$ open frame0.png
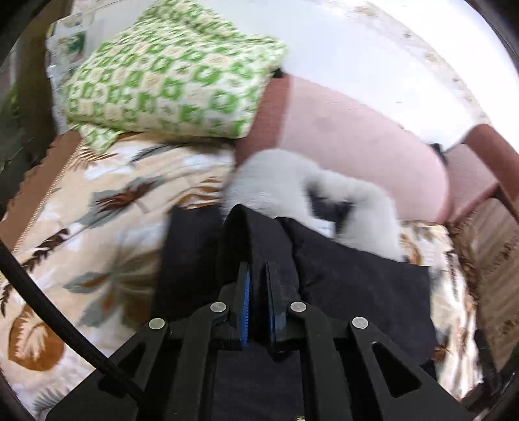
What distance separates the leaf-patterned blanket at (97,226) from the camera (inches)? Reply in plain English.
About 9.7 inches from the camera.
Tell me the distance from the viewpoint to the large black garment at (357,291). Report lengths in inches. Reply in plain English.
I'd say 7.2 inches.
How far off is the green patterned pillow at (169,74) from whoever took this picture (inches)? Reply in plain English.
Looks like 9.9 inches.
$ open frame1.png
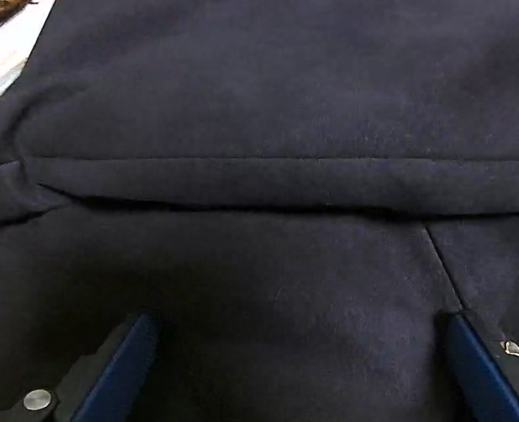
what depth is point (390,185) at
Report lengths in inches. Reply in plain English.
Roughly 4.3 inches.
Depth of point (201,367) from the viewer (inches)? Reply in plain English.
I'd estimate 4.1 inches.
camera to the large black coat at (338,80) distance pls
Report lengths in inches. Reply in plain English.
I'd say 4.6 inches.
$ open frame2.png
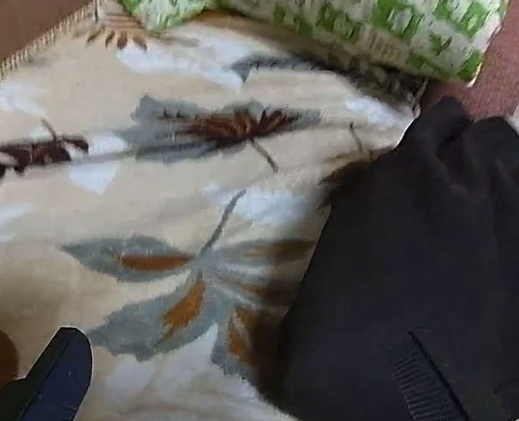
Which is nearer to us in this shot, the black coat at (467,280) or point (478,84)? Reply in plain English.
I'd say the black coat at (467,280).
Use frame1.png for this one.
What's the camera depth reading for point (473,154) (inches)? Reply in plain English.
Depth: 4.2 inches.
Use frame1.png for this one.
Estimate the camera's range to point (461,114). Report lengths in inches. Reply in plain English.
Roughly 4.3 inches from the viewpoint.
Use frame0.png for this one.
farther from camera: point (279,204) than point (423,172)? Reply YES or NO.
NO
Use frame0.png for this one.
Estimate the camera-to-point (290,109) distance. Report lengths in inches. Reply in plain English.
Maybe 15.5 inches.
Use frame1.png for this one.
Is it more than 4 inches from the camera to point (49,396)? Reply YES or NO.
NO
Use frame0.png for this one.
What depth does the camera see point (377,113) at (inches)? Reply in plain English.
20.3 inches, roughly.
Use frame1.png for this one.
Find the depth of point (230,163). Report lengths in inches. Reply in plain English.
It's 4.5 inches away.
